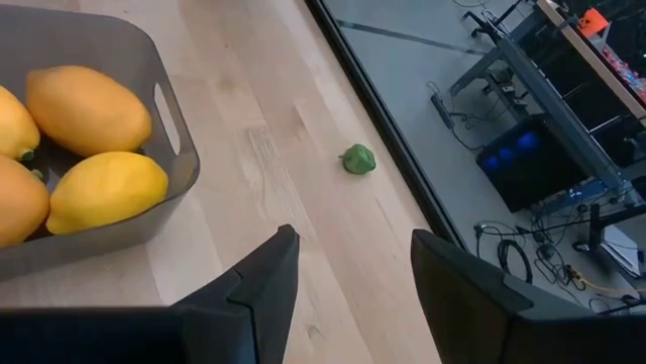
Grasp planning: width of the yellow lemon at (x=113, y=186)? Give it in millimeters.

42 mm.

